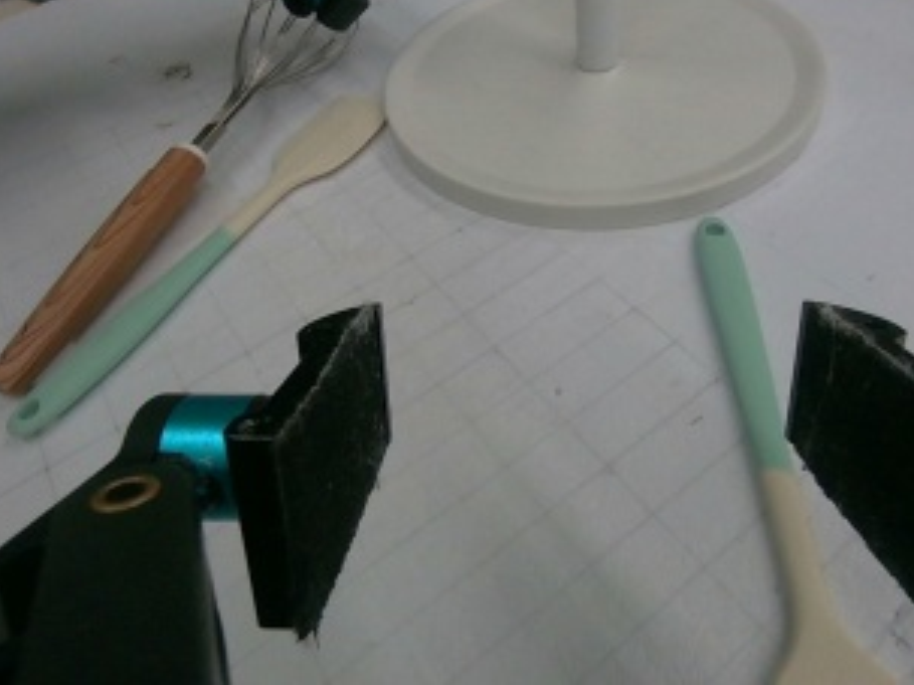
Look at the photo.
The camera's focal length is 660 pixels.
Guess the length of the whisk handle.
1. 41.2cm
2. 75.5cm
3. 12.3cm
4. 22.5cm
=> 3.
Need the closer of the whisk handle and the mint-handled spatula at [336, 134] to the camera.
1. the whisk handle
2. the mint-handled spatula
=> 1.
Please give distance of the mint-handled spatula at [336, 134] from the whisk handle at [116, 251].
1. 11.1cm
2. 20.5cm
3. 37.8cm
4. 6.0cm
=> 1.
